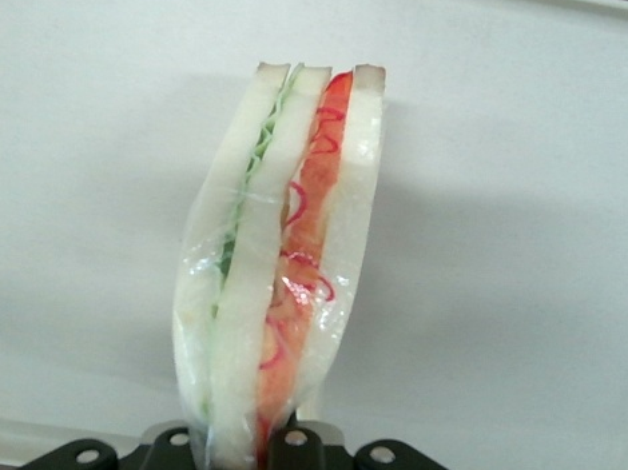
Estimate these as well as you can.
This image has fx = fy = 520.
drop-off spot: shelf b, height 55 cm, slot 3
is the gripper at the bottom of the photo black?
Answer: yes, it's black
From the camera, how far is the spot at <122, 377>, in centimetres?
Answer: 26.2
What distance separates the point near <556, 172> from the spot at <106, 262>, in centimetres?
Answer: 21.6
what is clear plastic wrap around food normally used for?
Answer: keeping the food fresh and clean
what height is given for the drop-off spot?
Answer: the height given for the drop-off spot is 55 cm.
Estimate depth: the point near <556, 172>. (in centimetres)
Answer: 24.4
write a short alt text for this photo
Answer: a wrapped triangular-style sandwich with green and orange-red fillings held by a black gripper against a pale surface.
Which lies at a shorter distance from the camera: the spot at <580, 42> or the spot at <575, 409>?
Answer: spot at <580, 42>
